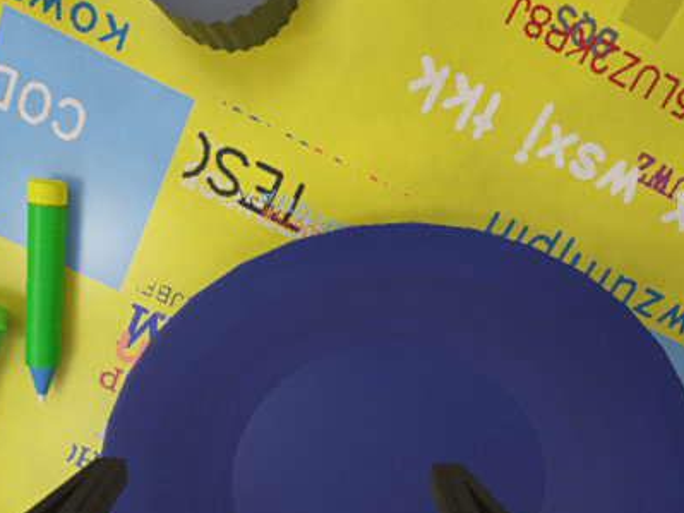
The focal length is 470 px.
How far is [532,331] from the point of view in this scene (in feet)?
0.558

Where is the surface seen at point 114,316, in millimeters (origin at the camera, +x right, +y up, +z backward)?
(-89, -24, -177)

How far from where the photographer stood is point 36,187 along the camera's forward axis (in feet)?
0.513

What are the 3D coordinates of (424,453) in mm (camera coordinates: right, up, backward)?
(32, -79, -186)

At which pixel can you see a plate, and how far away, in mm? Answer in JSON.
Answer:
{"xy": [340, 443], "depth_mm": 184}

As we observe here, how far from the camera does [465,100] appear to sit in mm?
170

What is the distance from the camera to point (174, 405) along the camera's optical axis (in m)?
0.167

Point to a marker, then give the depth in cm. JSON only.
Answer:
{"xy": [45, 280], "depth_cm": 16.2}

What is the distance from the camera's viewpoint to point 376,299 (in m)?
0.168

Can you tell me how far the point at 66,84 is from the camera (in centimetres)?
16.3

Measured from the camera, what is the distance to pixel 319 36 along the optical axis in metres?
0.165

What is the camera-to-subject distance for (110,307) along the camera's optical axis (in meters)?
0.176
